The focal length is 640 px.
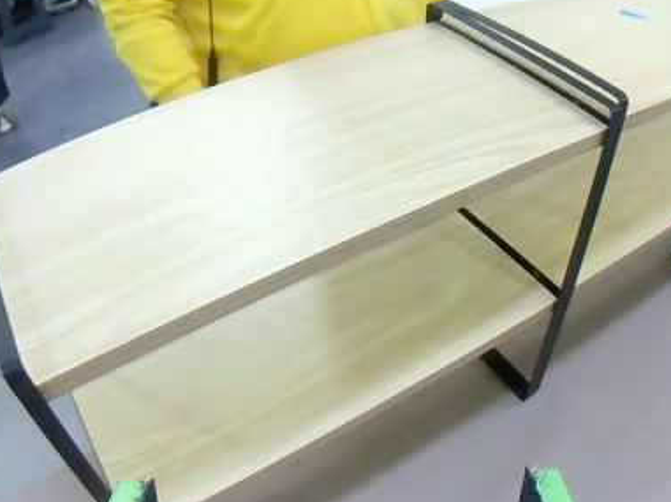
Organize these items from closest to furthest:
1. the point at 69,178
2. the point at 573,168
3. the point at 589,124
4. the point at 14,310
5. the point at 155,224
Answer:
the point at 14,310
the point at 155,224
the point at 69,178
the point at 589,124
the point at 573,168

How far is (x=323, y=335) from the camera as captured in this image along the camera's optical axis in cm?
52.4

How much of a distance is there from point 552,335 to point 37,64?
11.151 feet

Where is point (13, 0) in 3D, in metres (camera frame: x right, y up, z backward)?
(-2.043, 1.659, -3.544)

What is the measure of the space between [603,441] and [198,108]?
20.08 inches

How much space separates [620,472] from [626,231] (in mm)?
246

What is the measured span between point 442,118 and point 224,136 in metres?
0.145

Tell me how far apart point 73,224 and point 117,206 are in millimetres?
28

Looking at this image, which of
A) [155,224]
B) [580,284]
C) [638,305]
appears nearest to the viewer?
[155,224]

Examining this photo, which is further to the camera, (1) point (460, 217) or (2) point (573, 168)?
(2) point (573, 168)

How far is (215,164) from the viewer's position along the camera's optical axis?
1.279 feet

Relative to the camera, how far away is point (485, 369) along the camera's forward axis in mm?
684

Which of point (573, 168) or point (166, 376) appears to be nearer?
point (166, 376)

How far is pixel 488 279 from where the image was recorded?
0.562 metres

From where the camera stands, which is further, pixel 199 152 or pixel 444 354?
pixel 444 354

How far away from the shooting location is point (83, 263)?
1.084ft

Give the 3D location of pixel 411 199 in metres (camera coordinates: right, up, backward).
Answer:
(0.043, 0.029, -0.360)

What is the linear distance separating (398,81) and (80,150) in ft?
0.754

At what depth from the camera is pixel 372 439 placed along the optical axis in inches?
24.58

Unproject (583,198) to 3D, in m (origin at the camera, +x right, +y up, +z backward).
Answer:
(0.261, 0.060, -0.639)

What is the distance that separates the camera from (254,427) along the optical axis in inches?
18.20

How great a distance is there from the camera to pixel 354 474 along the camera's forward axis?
1.959 feet

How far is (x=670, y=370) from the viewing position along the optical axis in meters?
0.666
